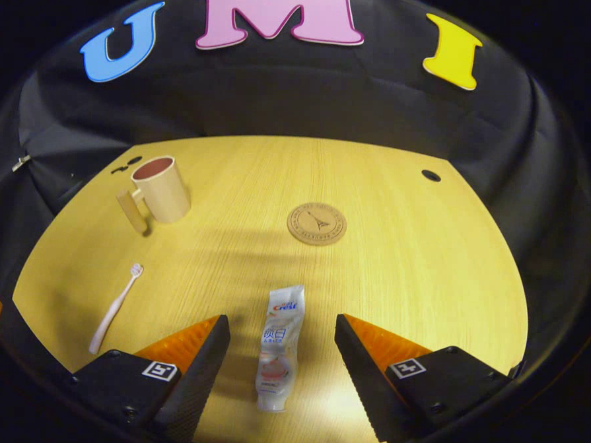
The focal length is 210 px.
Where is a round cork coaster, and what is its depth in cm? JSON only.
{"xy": [317, 223], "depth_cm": 34.0}
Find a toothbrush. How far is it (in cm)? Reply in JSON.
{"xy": [114, 307], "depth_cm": 21.9}
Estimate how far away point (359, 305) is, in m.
0.238
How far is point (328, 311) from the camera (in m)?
0.236
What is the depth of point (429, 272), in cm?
25.7
